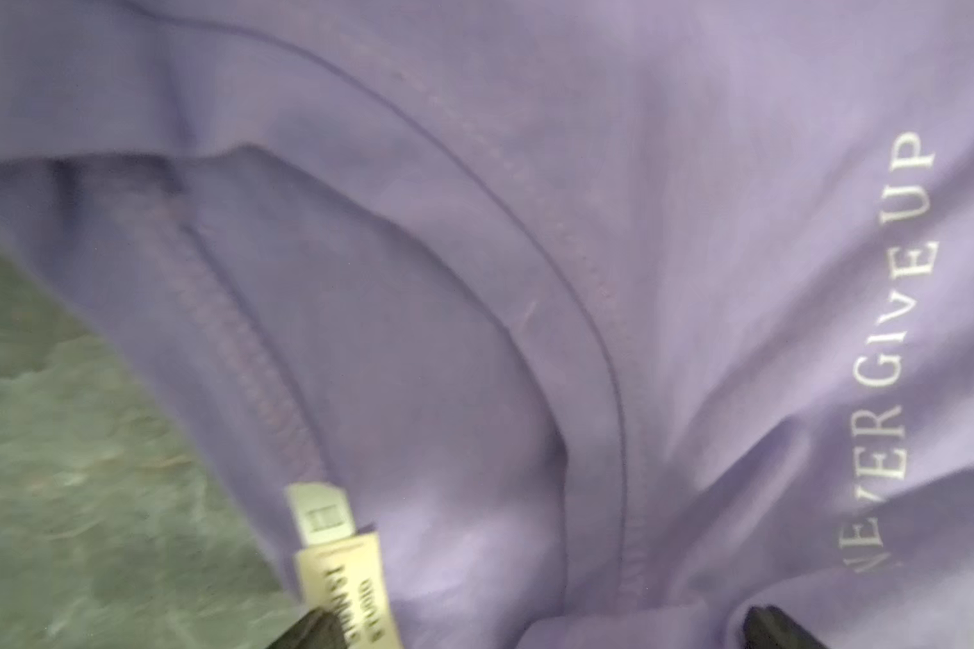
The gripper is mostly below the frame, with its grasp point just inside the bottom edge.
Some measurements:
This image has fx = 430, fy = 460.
Which way to the lavender t-shirt at (x=683, y=289) from the tool tip, left or right? -> right
If the end effector travels 60 millimetres straight along where it's pointed, does it stop short of the lavender t-shirt at (x=683, y=289)? Yes or no? -> no
Vertical offset of the lavender t-shirt at (x=683, y=289) w.r.t. gripper axis, gripper frame. I need it in millimeters. Digits only. Use signs: + is up. -> 62
